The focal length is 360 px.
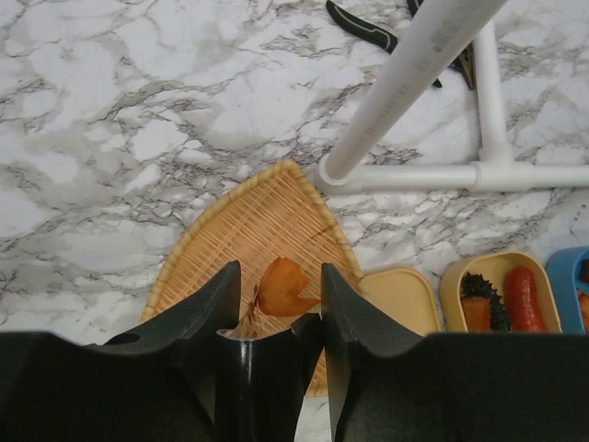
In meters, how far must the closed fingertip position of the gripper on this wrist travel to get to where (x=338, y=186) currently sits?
0.213

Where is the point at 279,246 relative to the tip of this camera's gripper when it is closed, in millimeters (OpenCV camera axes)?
(-12, 3, 222)

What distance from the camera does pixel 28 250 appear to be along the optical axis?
13.90 inches

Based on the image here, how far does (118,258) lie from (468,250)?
0.377 metres

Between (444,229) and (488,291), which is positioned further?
(444,229)

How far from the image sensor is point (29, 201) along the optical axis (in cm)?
35.9

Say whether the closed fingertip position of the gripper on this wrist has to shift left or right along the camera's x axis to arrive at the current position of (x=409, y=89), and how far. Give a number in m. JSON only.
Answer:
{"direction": "right", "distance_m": 0.062}

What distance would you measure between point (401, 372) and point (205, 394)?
0.192 ft

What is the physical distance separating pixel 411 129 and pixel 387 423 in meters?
0.406

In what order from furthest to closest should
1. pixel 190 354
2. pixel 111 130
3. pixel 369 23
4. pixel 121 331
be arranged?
pixel 369 23, pixel 111 130, pixel 121 331, pixel 190 354

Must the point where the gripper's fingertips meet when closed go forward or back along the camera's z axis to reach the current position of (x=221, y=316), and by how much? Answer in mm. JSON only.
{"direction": "back", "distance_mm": 47}

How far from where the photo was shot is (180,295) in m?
0.347

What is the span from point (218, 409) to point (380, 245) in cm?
31.7

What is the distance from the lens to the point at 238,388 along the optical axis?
0.094m

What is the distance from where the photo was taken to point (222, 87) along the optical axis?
397mm

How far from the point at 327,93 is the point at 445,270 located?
0.239 metres

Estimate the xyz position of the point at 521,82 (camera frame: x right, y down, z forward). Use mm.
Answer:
(276, -176, 440)

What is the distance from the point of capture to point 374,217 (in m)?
0.397

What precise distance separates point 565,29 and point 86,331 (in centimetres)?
66.2

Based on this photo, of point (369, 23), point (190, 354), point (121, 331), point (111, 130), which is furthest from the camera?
point (369, 23)

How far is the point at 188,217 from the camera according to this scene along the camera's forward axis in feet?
1.230

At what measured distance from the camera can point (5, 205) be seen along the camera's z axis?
35.6cm

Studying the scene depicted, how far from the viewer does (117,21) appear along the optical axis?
1.292ft

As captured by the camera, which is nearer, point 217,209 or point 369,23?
point 217,209

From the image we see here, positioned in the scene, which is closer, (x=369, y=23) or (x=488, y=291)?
(x=488, y=291)

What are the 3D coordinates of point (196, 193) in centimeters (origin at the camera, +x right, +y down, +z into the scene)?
(-10.6, -3.3, 37.9)

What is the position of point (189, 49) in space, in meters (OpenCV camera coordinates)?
(-0.121, -0.196, 0.399)
